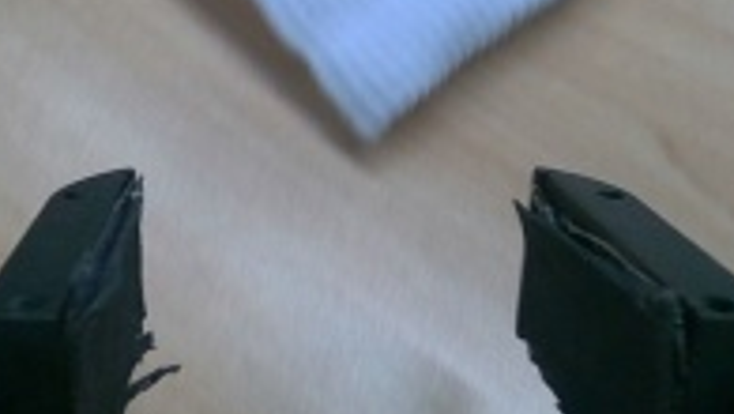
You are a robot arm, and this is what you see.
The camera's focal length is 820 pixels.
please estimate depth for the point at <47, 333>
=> It's about 6.7 centimetres away.
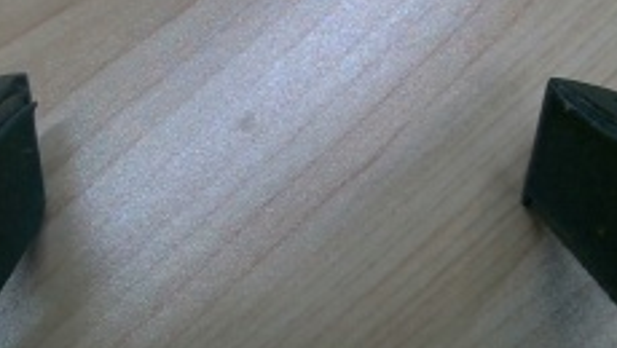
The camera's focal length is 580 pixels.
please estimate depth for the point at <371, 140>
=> It's about 10.8 centimetres away.
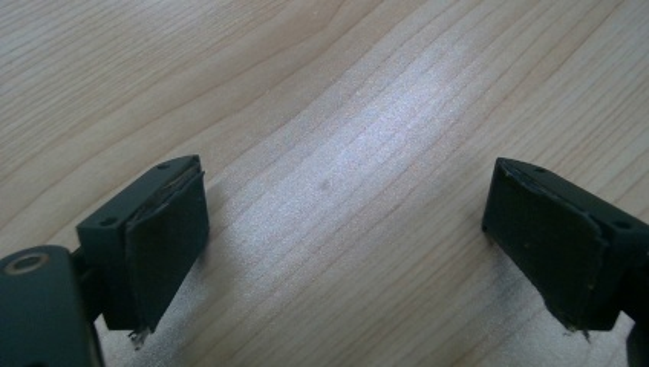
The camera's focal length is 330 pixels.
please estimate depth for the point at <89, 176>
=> It's about 10.5 centimetres away.
